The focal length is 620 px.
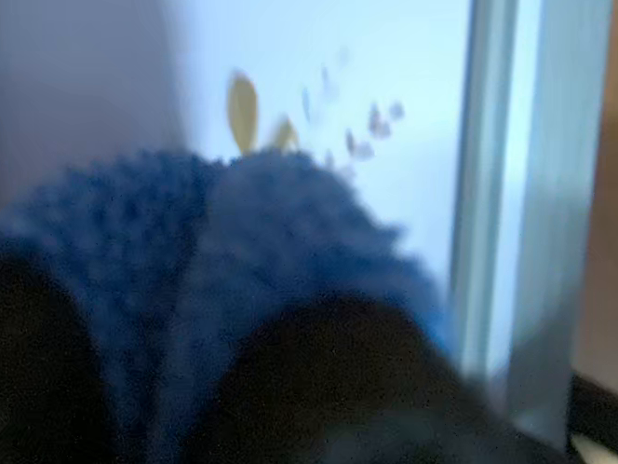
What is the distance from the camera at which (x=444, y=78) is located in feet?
0.448

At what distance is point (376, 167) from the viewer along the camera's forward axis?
0.430ft

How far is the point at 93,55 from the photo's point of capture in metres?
0.090

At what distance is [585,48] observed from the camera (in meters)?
0.150

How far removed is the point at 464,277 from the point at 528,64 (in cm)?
4.4

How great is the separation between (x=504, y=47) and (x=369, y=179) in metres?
0.039

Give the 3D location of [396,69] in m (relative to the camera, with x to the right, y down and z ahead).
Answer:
(0.016, -0.030, 0.128)

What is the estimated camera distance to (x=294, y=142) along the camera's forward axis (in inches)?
4.63

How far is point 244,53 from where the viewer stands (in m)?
0.107

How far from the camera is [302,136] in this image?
4.66 inches

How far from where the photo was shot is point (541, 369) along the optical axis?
0.546ft

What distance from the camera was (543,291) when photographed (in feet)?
0.526

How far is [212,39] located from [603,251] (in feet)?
0.427

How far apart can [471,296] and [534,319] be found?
0.68 inches

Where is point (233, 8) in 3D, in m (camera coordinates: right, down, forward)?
(-0.013, -0.035, 0.103)

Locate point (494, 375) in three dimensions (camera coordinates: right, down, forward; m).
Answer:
(0.038, 0.028, 0.158)
